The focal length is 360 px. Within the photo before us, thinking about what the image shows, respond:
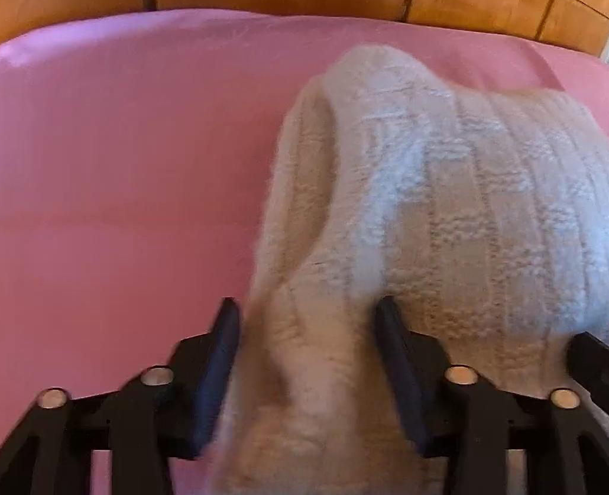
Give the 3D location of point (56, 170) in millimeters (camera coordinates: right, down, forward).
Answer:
(-170, -49, 201)

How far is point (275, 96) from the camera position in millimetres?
264

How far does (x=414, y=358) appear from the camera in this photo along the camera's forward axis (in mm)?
84

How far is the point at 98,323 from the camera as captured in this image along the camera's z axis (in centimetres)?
15.6

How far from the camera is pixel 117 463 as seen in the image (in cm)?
5.1

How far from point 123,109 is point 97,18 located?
0.233 m

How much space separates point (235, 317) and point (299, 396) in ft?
0.106

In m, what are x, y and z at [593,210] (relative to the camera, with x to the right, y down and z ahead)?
(0.129, -0.013, 0.124)

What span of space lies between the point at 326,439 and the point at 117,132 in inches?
9.39

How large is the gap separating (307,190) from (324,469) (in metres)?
0.096

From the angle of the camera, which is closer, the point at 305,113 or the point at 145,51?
the point at 305,113

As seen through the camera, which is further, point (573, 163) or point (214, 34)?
point (214, 34)

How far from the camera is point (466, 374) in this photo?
0.250ft

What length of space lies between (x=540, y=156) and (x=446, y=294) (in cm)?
8.2

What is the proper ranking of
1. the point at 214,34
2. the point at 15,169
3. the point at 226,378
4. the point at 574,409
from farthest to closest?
1. the point at 214,34
2. the point at 15,169
3. the point at 226,378
4. the point at 574,409

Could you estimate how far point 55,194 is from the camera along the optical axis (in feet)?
0.630

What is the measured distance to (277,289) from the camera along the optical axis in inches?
4.65

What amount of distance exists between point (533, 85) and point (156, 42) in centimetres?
45.5

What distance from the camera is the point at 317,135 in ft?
0.481

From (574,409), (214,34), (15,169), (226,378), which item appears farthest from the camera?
(214,34)

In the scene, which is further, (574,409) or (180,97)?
(180,97)

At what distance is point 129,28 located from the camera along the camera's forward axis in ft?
1.053

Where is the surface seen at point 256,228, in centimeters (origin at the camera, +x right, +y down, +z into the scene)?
(-2.6, -1.0, 19.8)
